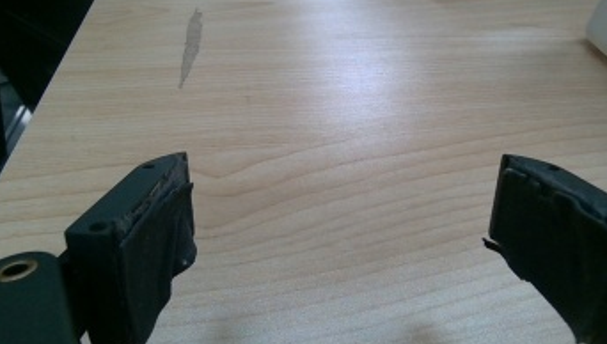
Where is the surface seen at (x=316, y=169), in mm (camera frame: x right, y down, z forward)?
(6, -1, 171)

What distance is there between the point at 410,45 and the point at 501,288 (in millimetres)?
165

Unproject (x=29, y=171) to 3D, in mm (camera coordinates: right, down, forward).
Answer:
(-119, 0, 166)

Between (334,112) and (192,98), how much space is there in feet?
0.249

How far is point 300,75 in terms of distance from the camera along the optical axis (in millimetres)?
221

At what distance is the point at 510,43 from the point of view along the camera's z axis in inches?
9.80

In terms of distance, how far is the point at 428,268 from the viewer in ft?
0.453

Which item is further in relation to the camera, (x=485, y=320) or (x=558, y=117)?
(x=558, y=117)

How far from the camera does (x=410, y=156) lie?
17.7 centimetres

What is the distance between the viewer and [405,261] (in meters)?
0.140

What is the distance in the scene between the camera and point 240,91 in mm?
210

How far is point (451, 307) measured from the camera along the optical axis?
0.422 ft

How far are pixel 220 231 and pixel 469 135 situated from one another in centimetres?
12.6

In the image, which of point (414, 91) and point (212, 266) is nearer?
point (212, 266)

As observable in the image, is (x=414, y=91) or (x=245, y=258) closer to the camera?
(x=245, y=258)

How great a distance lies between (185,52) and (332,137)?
4.53 inches

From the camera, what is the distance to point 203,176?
6.55 inches

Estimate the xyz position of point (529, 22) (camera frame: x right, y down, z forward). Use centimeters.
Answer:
(16.0, -10.6, 26.9)

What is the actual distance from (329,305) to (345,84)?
129 mm

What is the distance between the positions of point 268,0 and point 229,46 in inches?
2.78

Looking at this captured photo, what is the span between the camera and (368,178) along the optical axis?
0.168 meters

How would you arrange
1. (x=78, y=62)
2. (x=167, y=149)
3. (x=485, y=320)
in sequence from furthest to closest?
(x=78, y=62)
(x=167, y=149)
(x=485, y=320)

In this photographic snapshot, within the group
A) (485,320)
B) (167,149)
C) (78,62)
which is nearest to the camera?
(485,320)
